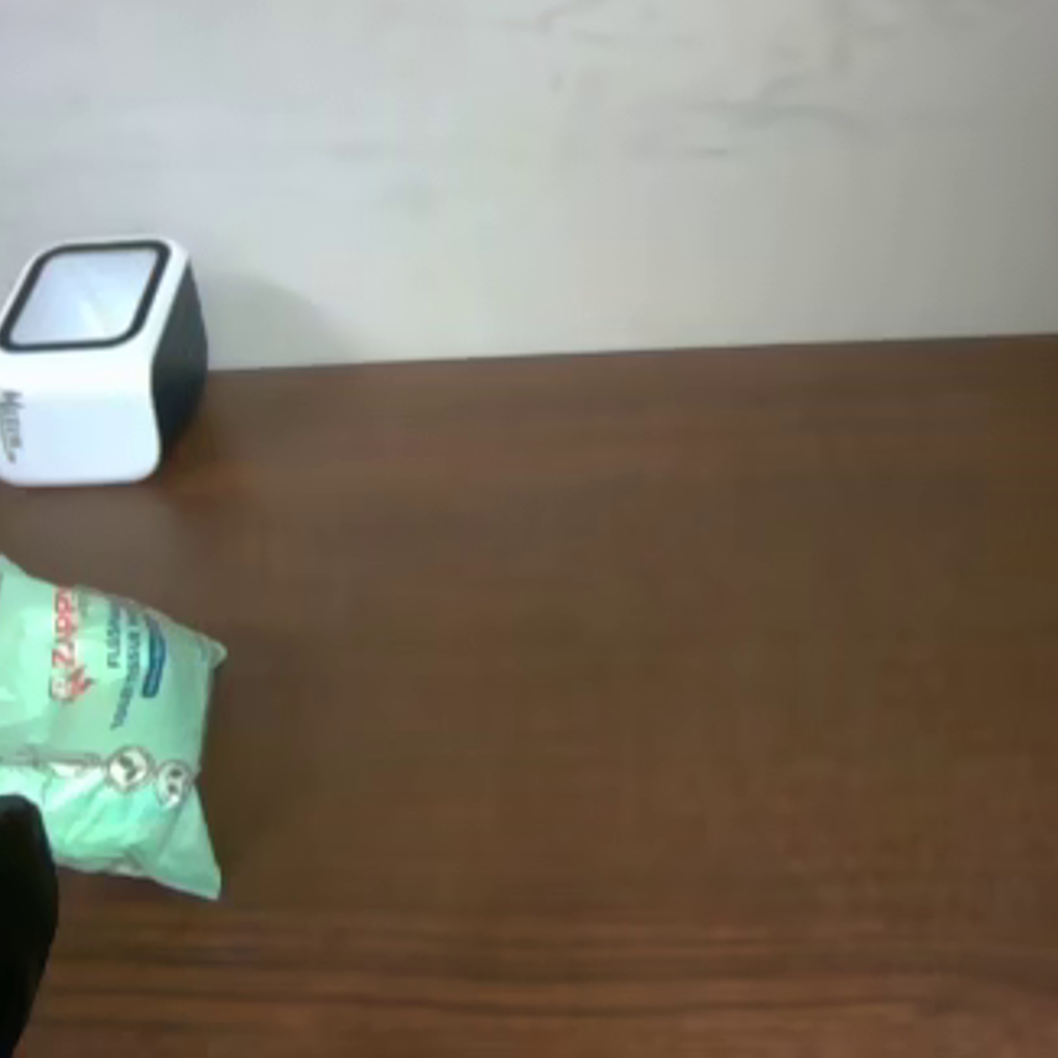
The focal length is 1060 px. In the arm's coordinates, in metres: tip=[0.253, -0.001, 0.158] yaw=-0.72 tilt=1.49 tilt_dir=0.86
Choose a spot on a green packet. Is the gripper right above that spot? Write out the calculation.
Green packet: at (92, 689)
Where the gripper would land: below the image
Gap right in the image ≈ -0.148 m
Gap up in the image ≈ 0.171 m
Image right, in the arm's axes = (cos(yaw), sin(yaw)) = (cos(-0.72), sin(-0.72)) = (0.752, -0.659)
Image up, in the arm's axes = (-sin(yaw), cos(yaw)) = (0.659, 0.752)
Move = gap right × image right + gap up × image up = -0.148 × (0.752, -0.659) + 0.171 × (0.659, 0.752) = (0.001, 0.226) m
Target = tip + move = (0.253, -0.001) + (0.001, 0.226) = (0.254, 0.225) m
Length of the move = √(0.001² + 0.226²) = 0.226 m
Lined up (within 0.02 m)? 0.226 ≥ 0.02, so no
